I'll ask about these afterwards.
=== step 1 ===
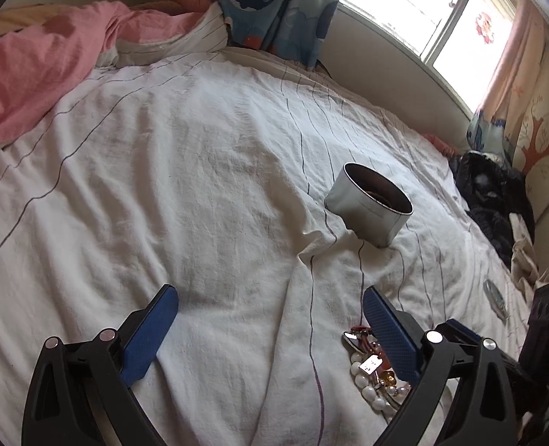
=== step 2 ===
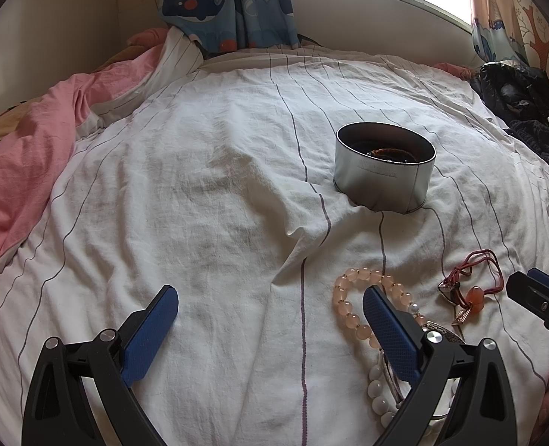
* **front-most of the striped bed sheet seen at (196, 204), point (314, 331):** point (314, 331)
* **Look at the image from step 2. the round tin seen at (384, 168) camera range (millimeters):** 156
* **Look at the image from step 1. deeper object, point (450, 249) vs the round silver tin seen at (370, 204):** point (450, 249)
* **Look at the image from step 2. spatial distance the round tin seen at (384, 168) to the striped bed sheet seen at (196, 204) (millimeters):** 144
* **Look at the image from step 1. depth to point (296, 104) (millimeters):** 485
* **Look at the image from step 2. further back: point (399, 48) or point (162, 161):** point (399, 48)
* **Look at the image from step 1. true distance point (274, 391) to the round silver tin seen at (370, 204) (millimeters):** 180
